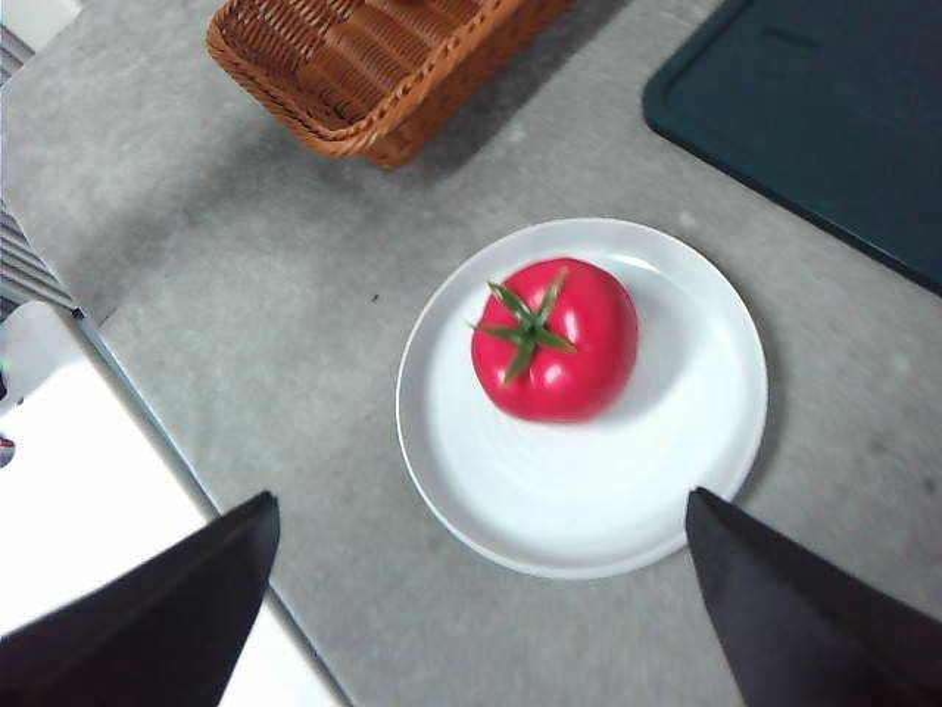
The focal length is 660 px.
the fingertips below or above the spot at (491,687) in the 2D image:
Above
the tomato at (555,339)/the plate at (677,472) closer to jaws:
The tomato
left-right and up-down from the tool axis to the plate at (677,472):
Right: 9.2 cm / down: 9.5 cm
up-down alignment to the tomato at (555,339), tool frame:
Down: 2.7 cm
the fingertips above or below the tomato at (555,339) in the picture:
Below
